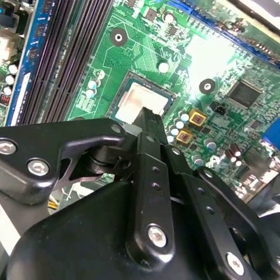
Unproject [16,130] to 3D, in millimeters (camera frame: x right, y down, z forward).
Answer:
(-43, -3, 78)

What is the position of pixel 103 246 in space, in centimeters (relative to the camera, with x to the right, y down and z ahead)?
(-1.0, 2.8, 6.0)

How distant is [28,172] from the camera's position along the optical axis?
0.066 metres

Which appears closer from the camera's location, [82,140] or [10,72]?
[82,140]

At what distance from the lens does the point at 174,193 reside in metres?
0.100

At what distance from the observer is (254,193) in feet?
0.726

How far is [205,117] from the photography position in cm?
18.3

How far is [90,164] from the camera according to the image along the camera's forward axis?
0.109 meters

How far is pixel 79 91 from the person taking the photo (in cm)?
17.8

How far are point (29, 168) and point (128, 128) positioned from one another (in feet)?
0.231

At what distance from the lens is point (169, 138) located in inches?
7.55

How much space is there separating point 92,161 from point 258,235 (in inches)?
3.02

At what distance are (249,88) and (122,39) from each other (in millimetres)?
103

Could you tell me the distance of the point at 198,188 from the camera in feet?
0.313

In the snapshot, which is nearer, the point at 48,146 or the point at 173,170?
the point at 48,146

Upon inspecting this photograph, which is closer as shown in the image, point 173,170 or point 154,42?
point 173,170

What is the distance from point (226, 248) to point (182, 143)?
135mm
